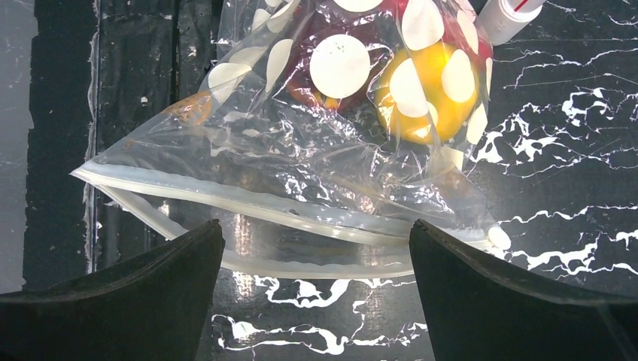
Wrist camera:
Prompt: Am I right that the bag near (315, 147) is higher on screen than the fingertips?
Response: Yes.

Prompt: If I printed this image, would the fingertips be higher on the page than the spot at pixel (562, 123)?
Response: No.

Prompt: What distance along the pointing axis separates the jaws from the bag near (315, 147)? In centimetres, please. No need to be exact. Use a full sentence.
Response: For the fingertips to be even with the bag near (315, 147), the arm must advance 3 cm.

